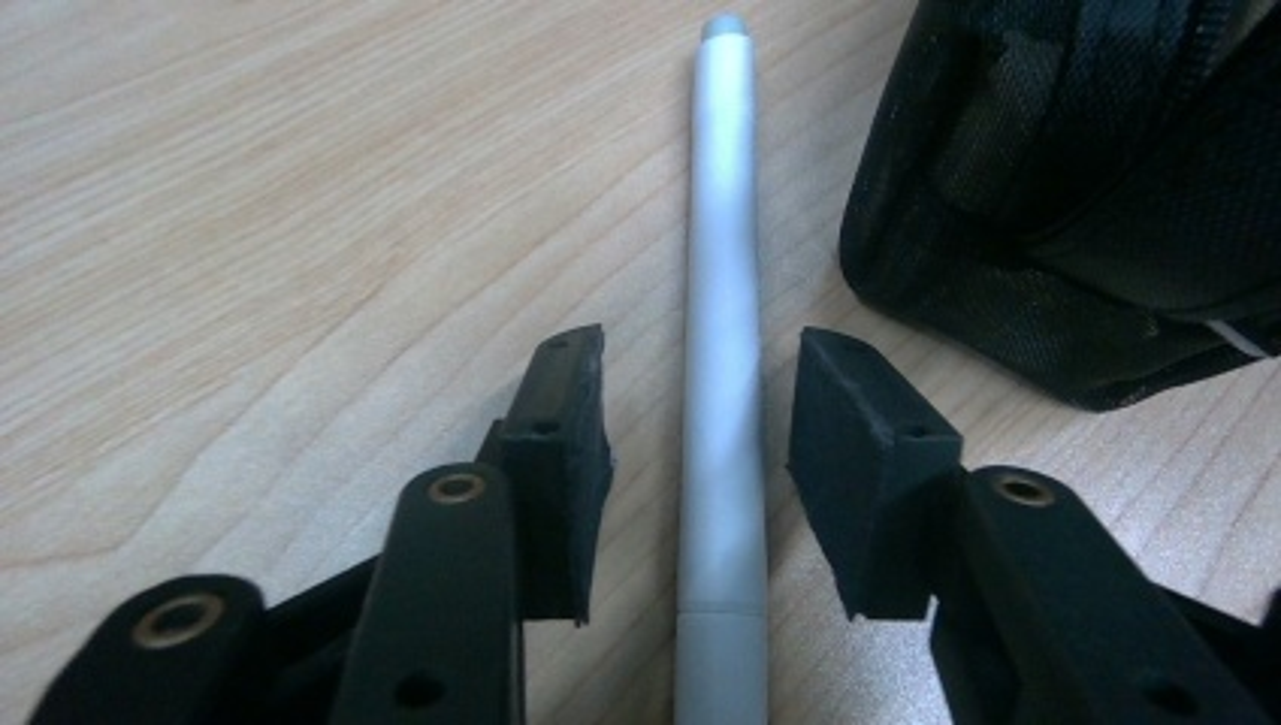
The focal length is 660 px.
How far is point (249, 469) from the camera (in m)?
0.110
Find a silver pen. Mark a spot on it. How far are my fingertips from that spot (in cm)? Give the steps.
Where the fingertips would meet: pixel (696, 406), depth ≈ 11.4 cm
Silver pen: pixel (720, 364), depth ≈ 10.8 cm
Ahead = object depth - fingertip depth = 10.8 - 11.4 = -0.6 cm
Right of the fingertips ≈ 0.4 cm
Down from the fingertips ≈ -0.7 cm
Total distance = √(ahead² + right² + down²) = √((-0.6)² + 0.4² + (-0.7)²) = 1.0 cm
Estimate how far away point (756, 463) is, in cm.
10.3
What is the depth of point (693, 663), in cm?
9.2
